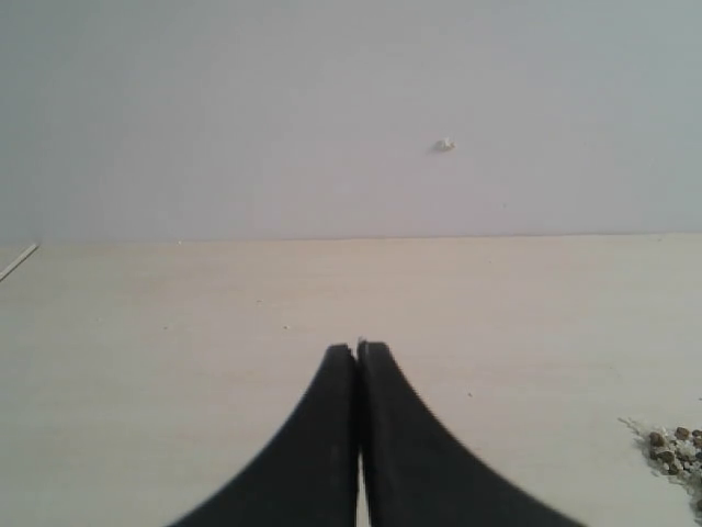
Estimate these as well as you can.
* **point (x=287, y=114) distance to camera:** 629 mm
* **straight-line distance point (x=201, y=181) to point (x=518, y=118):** 390 mm
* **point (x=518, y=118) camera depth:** 635 mm
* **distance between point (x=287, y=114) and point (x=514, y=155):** 278 mm
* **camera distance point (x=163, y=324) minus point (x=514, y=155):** -122 mm
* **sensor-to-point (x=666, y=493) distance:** 349 mm
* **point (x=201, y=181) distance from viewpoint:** 672 mm
